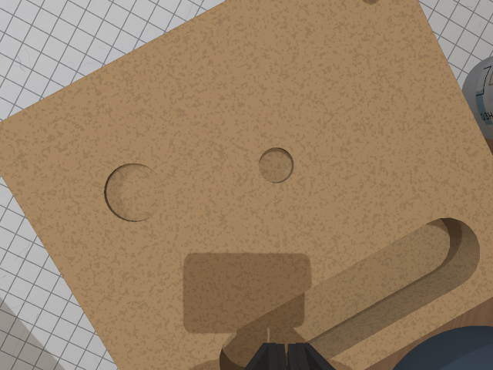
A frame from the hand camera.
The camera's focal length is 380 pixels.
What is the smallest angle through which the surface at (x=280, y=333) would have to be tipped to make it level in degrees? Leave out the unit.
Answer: 0
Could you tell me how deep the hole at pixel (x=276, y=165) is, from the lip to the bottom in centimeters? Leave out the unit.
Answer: 0.7
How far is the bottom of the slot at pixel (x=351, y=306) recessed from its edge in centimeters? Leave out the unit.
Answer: 2.6
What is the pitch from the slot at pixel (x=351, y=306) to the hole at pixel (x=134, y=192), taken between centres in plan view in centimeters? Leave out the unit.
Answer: 12.2
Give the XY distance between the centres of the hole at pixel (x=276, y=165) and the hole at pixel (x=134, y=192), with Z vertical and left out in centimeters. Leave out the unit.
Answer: 7.0
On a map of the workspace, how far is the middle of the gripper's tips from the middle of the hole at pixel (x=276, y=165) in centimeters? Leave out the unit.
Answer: 5.8
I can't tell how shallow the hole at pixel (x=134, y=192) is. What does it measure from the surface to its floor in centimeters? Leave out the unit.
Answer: 0.4
